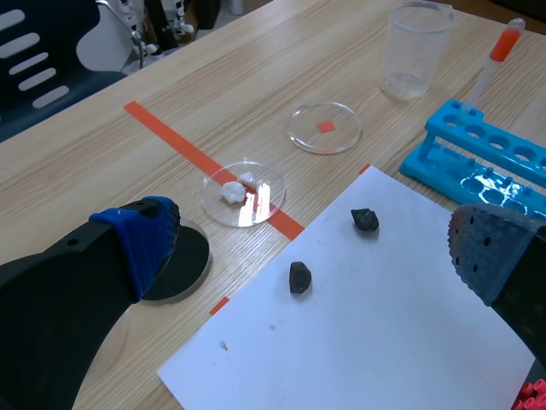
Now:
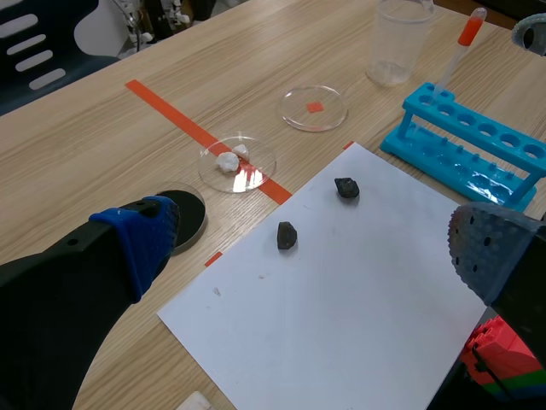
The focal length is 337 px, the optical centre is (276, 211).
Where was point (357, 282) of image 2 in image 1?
[381, 331]
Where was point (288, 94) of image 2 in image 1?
[297, 112]
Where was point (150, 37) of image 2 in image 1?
[155, 48]
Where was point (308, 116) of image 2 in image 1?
[319, 137]
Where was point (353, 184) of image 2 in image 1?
[372, 216]
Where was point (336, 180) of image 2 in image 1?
[353, 212]
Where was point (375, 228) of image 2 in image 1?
[398, 265]
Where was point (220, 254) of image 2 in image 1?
[226, 299]
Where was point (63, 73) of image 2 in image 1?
[67, 90]
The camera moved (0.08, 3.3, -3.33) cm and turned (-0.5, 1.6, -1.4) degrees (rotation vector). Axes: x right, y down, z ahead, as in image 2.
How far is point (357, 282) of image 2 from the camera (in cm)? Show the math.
Same point in image 1: (381, 331)
Lens distortion: small
Corrected for the turn = (381, 331) rotated by (0.5, -1.6, 1.4) degrees = (368, 329)
Shift in y = 329 - 282 = 47 px
Pixels from centre = 329 - 211 = 118 px
Depth = (focal length × move down - pixels from centre × move ahead) / shift = (337 × 3.3 - 118 × (-3.33)) / 47 = (1112.1 - (-392.94)) / 47 = 1505.04 / 47 = 32.0 cm
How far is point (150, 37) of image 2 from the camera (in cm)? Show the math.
Same point in image 1: (155, 48)
Lens distortion: small
Corrected for the turn = (155, 48) rotated by (0.5, -1.6, 1.4) degrees = (148, 40)
Shift in y = 40 - 37 = 3 px, too small to triangulate
Depth by eye ≈ 169.1 cm
